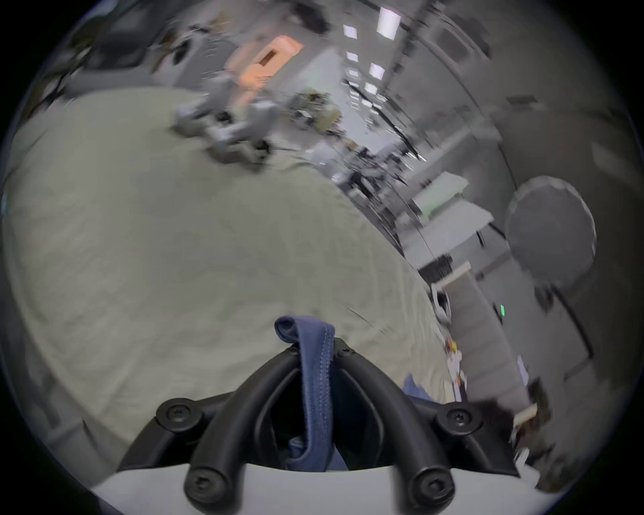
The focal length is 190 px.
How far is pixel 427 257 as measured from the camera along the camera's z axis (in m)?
2.888

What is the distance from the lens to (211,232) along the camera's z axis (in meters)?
0.273

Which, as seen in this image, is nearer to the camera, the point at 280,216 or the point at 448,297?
the point at 280,216

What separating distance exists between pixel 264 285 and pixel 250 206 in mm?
189

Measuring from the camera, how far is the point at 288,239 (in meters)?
0.411

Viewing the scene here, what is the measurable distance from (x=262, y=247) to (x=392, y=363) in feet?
1.340

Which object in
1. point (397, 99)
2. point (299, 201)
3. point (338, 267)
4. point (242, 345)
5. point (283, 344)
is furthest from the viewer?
point (397, 99)

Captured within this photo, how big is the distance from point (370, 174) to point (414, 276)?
3.450 meters

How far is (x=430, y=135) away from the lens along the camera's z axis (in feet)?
17.877

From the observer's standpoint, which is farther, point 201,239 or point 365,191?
point 365,191

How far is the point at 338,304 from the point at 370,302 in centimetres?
14.6

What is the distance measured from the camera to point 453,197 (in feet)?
11.268

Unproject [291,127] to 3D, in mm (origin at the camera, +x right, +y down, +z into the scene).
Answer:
(-753, -3278, 4011)

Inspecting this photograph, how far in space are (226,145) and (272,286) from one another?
36.3cm

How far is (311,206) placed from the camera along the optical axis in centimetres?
59.8

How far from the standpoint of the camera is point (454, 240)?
2.548 m

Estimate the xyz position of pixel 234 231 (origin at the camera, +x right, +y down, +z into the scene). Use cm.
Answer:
(-15.4, -4.8, 31.1)

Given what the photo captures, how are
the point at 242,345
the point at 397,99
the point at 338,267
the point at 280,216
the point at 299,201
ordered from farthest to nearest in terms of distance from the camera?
the point at 397,99 > the point at 299,201 > the point at 338,267 > the point at 280,216 > the point at 242,345

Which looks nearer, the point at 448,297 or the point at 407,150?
the point at 448,297

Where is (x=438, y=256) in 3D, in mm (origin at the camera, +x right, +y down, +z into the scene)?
(1849, -24, 2672)

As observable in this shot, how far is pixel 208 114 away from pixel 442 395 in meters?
1.195

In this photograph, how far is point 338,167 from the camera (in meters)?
4.571

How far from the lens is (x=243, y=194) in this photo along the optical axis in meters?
0.385
